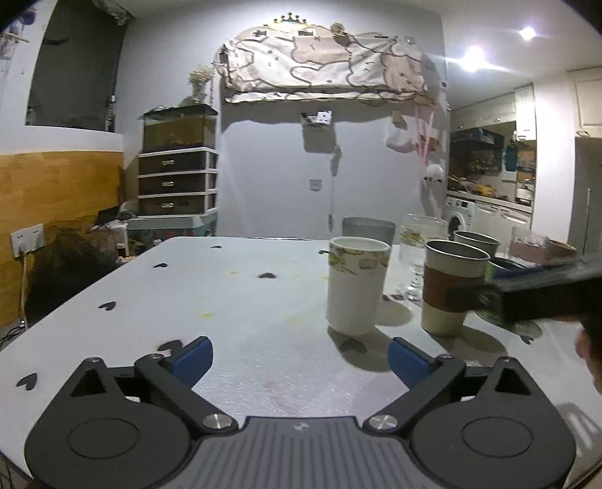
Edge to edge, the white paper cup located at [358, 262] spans 0.059 m.
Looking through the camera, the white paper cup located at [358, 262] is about 0.271 m away.
